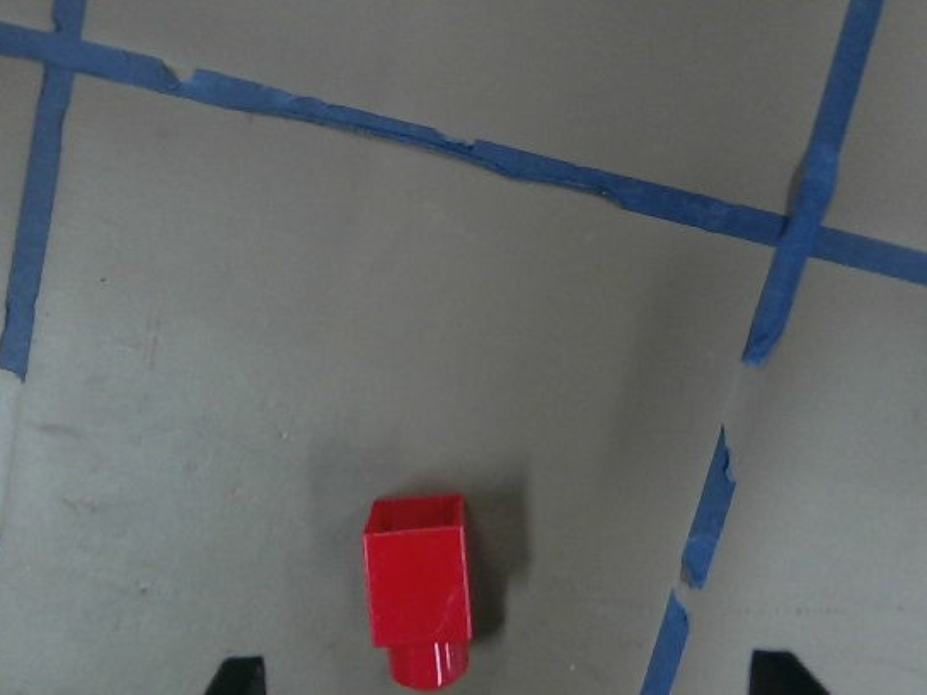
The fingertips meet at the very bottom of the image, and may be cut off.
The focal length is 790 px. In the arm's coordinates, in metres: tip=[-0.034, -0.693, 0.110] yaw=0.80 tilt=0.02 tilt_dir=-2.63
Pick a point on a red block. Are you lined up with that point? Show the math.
Red block: at (413, 540)
Spot straight below the gripper: (486, 523)
Gap right in the image ≈ -0.023 m
Gap up in the image ≈ 0.005 m (measured parallel to the ground, though from here the point appears below the landing spot)
Image right, in the arm's axes = (cos(yaw), sin(yaw)) = (cos(0.80), sin(0.80)) = (0.697, 0.717)
Image up, in the arm's axes = (-sin(yaw), cos(yaw)) = (-0.717, 0.697)
Move = gap right × image right + gap up × image up = -0.023 × (0.697, 0.717) + 0.005 × (-0.717, 0.697) = (-0.020, -0.013) m
Target = tip + move = (-0.034, -0.693) + (-0.020, -0.013) = (-0.054, -0.706) m
Distance to move = √((-0.020)² + (-0.013)²) = 0.024 m
Lined up (within 0.02 m)? 0.024 ≥ 0.02, so no
